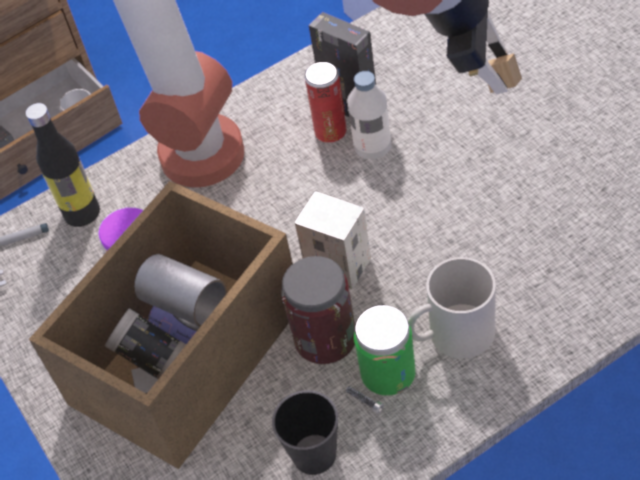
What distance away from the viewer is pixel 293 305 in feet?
4.883

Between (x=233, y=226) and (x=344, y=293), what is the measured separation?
18.6 cm

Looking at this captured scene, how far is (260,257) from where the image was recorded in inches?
58.96

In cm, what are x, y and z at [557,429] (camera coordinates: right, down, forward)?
(51.3, 41.0, 246.2)

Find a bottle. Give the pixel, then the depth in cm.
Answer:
[369,118], 173.4 cm

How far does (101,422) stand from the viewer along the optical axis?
5.119 ft

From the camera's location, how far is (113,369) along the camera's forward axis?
63.71 inches

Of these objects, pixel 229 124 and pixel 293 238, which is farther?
pixel 229 124

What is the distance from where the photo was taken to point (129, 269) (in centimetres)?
157.6

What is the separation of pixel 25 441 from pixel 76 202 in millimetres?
1042

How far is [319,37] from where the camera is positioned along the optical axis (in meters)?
1.760

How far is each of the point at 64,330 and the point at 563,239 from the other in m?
0.723

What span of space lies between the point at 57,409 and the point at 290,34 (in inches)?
77.01

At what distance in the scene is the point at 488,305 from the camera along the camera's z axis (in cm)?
148.9

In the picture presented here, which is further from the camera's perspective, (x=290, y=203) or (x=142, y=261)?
(x=290, y=203)

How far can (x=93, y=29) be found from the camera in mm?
3456

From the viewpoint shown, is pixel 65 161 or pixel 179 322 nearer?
pixel 179 322

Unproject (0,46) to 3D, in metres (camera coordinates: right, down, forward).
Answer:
(-0.827, -0.501, 2.949)
